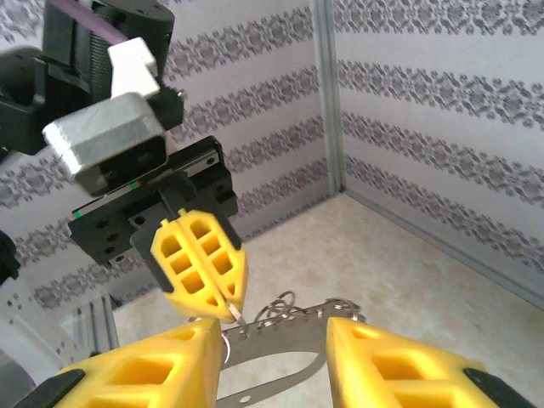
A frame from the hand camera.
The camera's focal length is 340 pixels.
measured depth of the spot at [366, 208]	93.6 cm
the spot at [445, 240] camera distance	77.6 cm
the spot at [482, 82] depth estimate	57.2 cm
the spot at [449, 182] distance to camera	71.6 cm
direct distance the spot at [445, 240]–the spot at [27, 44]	92.4 cm
